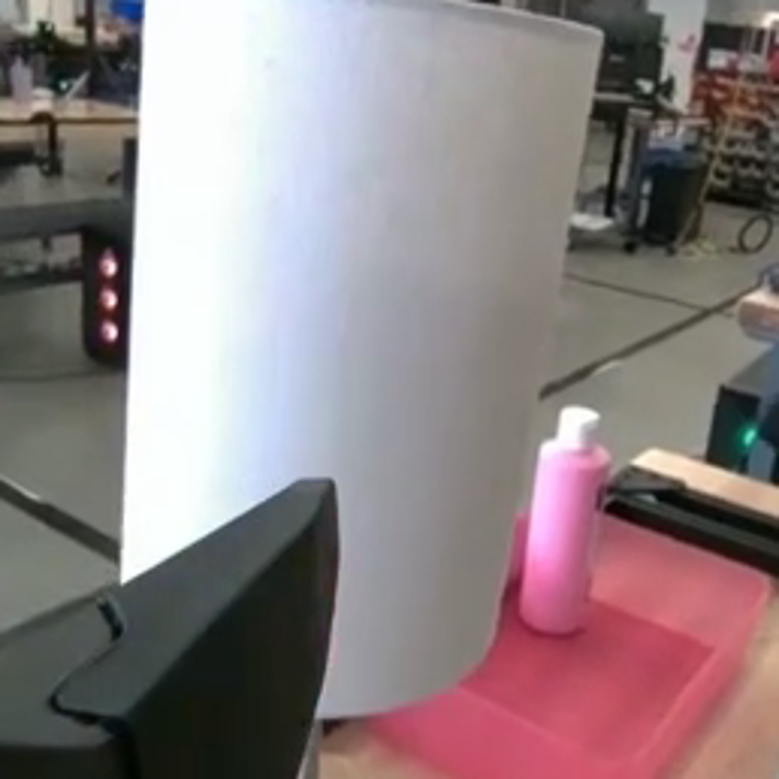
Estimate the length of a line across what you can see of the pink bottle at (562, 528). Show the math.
Actual size: about 17.0 cm
Endpoints: (547, 633), (581, 409)
Apparent size = sqrt((581 - 547)^2 + (633 - 409)^2) = 227 px
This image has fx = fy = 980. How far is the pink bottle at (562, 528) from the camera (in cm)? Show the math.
Depth = focal length * actual size / apparent size = 980 * 17.0 / 227 = 73.4 cm
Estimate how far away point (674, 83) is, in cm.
570.4
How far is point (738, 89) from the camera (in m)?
5.553
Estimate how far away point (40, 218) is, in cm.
350.1
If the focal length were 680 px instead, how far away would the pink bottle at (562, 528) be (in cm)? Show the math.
Depth = focal length * actual size / apparent size = 680 * 17.0 / 227 = 50.9 cm
